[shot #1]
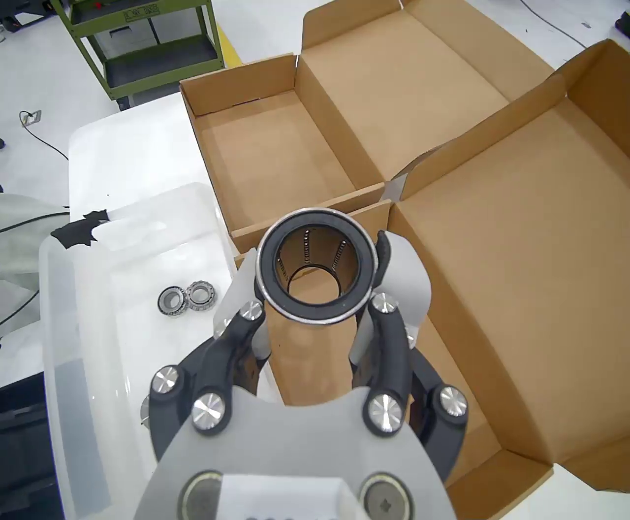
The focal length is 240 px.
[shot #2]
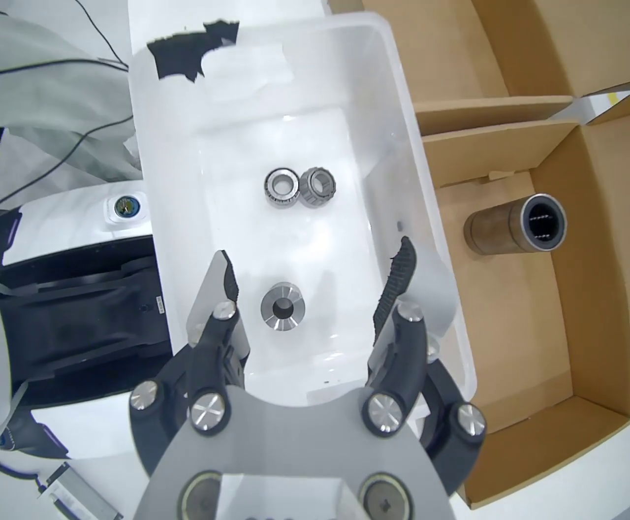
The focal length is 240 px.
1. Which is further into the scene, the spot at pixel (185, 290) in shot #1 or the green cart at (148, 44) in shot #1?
the green cart at (148, 44) in shot #1
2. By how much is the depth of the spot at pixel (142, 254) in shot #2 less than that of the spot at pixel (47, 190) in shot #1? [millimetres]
565 mm
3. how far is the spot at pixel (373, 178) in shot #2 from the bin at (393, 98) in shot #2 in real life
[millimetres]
79 mm
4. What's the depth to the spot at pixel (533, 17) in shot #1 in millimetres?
2075 mm
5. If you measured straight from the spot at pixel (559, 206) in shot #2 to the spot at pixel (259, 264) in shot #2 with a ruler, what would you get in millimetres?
288 mm
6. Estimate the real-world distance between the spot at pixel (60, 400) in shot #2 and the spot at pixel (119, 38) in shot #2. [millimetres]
1291 mm
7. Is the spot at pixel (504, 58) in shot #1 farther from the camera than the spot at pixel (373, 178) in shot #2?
yes
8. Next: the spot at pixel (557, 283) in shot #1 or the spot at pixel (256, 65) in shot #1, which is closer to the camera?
the spot at pixel (557, 283) in shot #1
